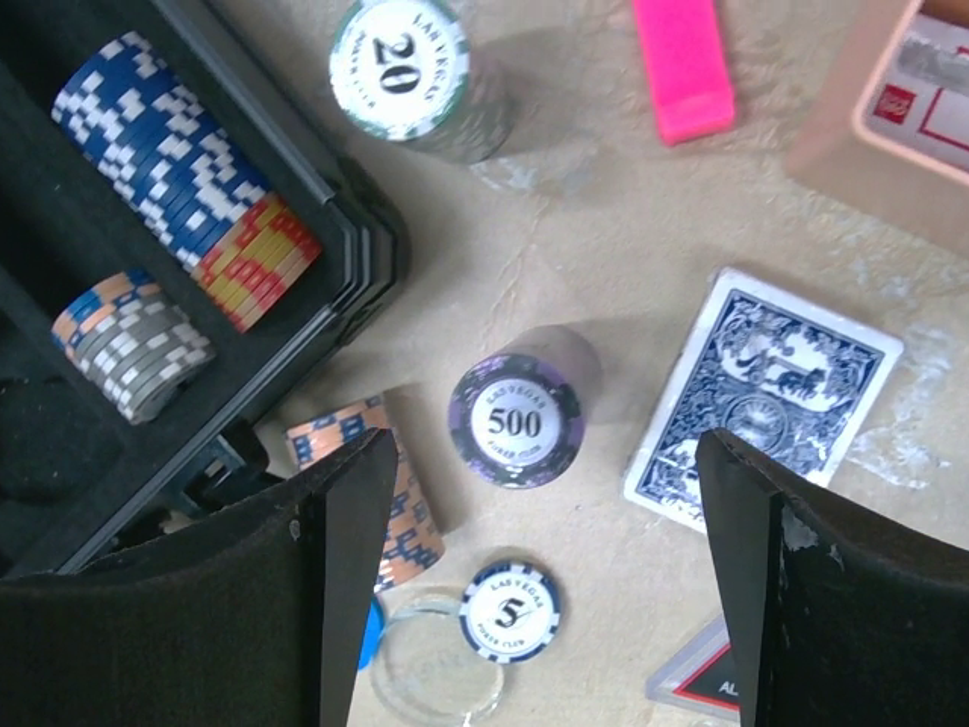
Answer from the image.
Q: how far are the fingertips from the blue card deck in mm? 105
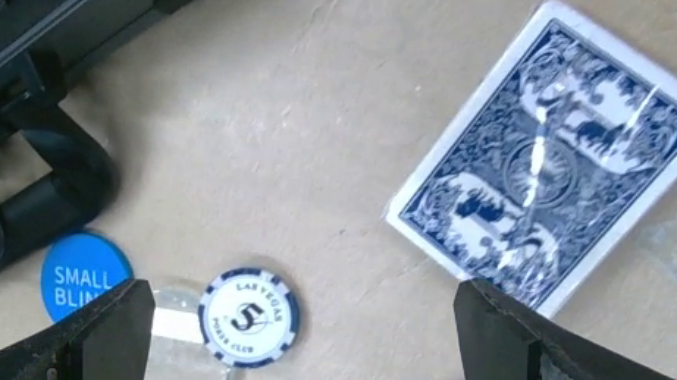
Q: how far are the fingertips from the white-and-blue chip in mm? 108
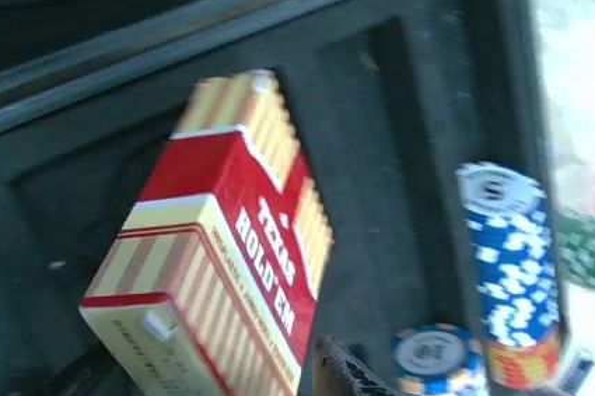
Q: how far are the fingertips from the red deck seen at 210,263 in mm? 32
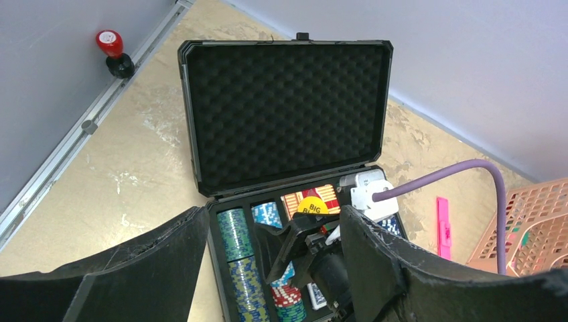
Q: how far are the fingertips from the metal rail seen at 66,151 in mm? 435
